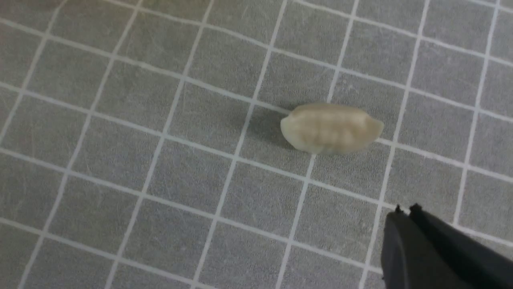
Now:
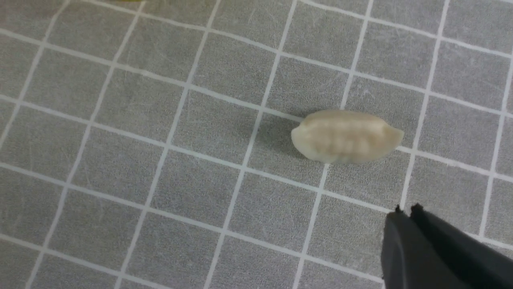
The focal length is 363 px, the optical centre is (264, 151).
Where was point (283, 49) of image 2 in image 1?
[274, 45]
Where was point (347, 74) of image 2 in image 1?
[333, 70]
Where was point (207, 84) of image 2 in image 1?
[202, 78]
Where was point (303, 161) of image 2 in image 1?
[292, 152]
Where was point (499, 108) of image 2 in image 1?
[473, 104]
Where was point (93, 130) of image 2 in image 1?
[93, 119]
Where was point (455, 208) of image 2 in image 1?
[431, 197]
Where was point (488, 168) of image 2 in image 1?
[462, 161]
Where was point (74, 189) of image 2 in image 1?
[74, 175]
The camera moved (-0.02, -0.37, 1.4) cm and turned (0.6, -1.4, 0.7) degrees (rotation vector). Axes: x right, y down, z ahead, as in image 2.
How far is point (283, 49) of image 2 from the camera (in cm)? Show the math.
Match in image 1: (274, 45)
Lens distortion: small
Corrected for the turn = (274, 45) rotated by (-0.6, 1.4, -0.7) degrees = (282, 49)
Shift in x = 282 - 283 = -1 px, too small to triangulate
Estimated depth: about 23.3 cm
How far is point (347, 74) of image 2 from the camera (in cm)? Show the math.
Match in image 1: (333, 70)
Lens distortion: small
Corrected for the turn = (333, 70) rotated by (-0.6, 1.4, -0.7) degrees = (341, 73)
Shift in x = 341 - 347 = -6 px, too small to triangulate
Estimated depth: about 23.0 cm
